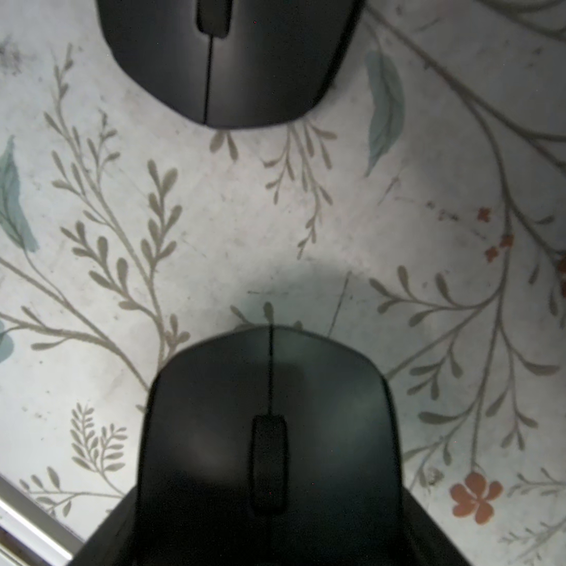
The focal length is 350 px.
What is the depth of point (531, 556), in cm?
12.0
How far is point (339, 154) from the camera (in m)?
0.090
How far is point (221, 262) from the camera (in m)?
0.098
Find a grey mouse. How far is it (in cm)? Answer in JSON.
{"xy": [237, 61], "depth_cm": 7.2}
